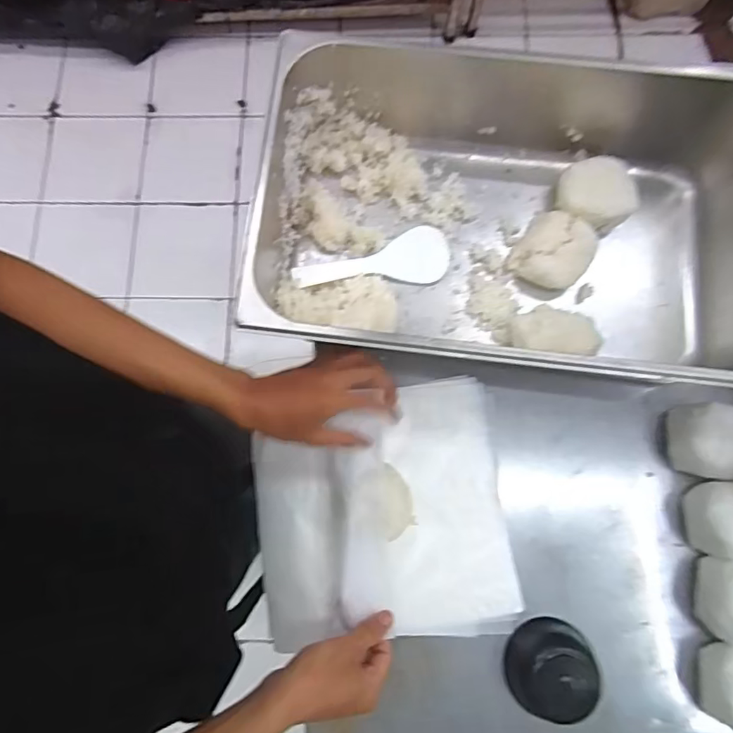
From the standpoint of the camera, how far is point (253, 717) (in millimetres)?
426

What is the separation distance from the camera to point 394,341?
482 millimetres

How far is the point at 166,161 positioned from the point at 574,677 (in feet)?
5.478

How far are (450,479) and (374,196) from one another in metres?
0.350

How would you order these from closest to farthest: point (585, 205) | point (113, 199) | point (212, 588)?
point (212, 588)
point (585, 205)
point (113, 199)

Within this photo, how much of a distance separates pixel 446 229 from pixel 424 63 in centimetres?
18.2

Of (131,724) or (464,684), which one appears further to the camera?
(464,684)

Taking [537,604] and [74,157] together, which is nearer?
[537,604]

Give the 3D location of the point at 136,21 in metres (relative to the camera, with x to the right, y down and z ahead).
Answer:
(-0.708, -1.064, 1.586)

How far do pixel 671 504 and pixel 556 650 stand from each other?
20.5 centimetres

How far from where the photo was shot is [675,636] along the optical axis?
0.575 meters

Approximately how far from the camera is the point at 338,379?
1.662 ft

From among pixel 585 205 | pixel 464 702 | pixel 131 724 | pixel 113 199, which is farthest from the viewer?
pixel 113 199

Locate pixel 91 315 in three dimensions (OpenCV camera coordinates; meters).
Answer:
(-0.225, -0.042, 0.425)

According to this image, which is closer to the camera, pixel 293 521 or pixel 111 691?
pixel 111 691

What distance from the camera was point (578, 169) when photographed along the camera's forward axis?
24.83 inches

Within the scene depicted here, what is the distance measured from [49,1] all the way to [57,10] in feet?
0.089

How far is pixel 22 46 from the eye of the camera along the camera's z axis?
1.656 m

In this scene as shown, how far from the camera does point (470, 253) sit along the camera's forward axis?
0.647m

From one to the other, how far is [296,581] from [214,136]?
149.2 cm

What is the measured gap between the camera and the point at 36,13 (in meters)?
1.594

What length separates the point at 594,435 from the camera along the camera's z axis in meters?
0.608

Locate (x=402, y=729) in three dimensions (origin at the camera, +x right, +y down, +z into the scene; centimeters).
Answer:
(3.6, 36.4, 54.7)
